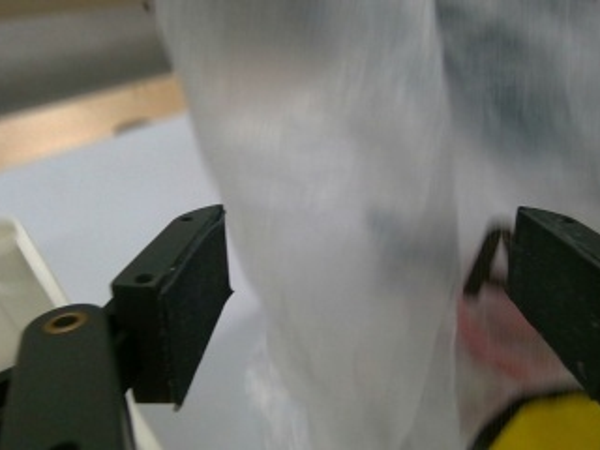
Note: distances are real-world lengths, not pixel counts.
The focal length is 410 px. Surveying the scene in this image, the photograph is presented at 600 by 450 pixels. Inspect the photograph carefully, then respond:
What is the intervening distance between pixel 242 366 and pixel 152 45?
198.7 centimetres

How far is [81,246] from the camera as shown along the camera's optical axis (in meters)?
0.28

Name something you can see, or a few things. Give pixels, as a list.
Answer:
- bag (334,188)

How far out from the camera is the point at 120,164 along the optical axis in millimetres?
333

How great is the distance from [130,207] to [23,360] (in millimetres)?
255

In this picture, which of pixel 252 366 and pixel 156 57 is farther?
pixel 156 57

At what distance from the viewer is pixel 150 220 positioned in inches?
11.62

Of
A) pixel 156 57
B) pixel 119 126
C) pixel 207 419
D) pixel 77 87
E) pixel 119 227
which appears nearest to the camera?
pixel 207 419

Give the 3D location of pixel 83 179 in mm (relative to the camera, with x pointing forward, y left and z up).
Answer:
(317, 162, 35)

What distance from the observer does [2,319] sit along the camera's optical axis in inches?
7.99

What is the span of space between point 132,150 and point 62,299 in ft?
0.69

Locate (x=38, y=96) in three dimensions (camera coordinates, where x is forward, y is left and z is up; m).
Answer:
(1.550, 0.954, 0.470)

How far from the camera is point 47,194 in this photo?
0.997 ft

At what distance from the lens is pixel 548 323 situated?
8.7 centimetres

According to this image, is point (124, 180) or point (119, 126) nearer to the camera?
point (124, 180)

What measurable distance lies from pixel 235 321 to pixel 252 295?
0.02m

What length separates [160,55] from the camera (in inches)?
72.25

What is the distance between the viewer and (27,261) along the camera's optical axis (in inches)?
7.09
